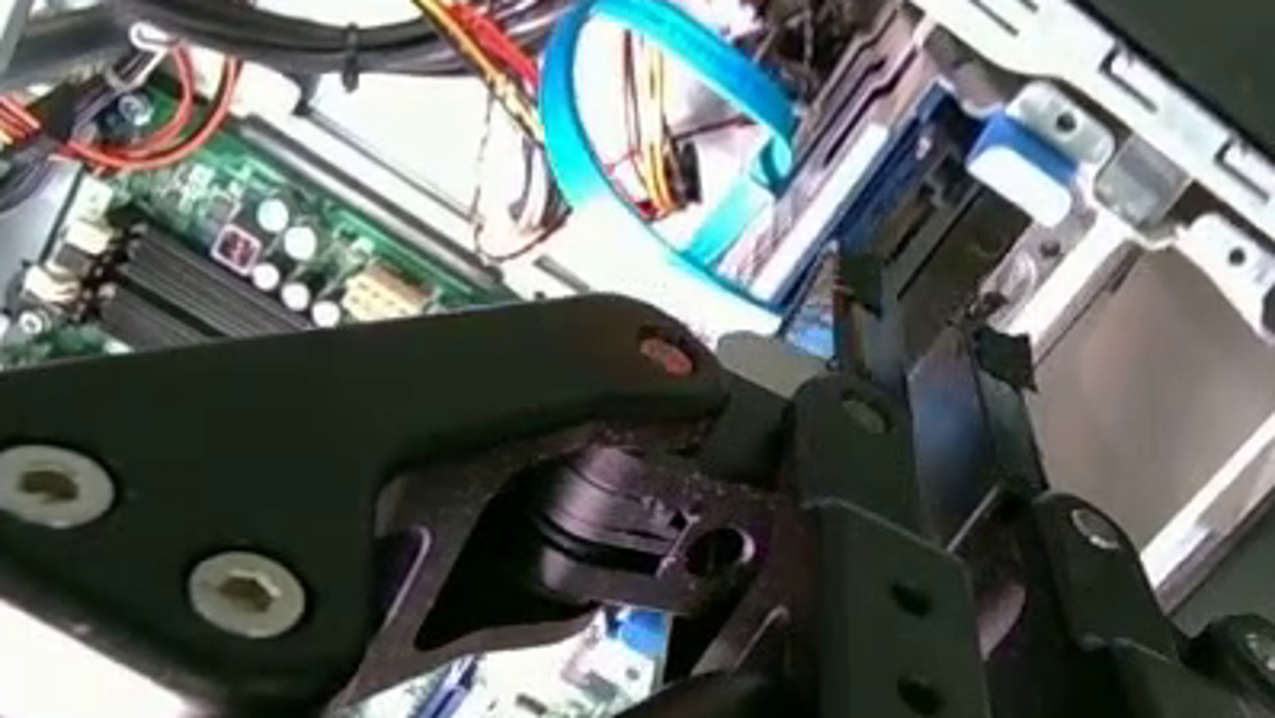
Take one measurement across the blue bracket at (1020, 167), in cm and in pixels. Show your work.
Real span ≈ 1.8 cm
Edge pixels: (978, 134), (1071, 207)
Span in pixels = √((1071 − 978)² + (207 − 134)²) = 118 px
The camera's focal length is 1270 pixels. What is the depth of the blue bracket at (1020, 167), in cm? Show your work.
Depth = focal length × real span / span in pixels = 1270 × 1.8 / 118 = 19.4 cm
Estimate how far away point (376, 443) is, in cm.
8.4
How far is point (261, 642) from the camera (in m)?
0.067
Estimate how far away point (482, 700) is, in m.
0.421
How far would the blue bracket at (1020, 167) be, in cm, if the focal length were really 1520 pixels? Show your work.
Depth = focal length × real span / span in pixels = 1520 × 1.8 / 118 = 23.2 cm
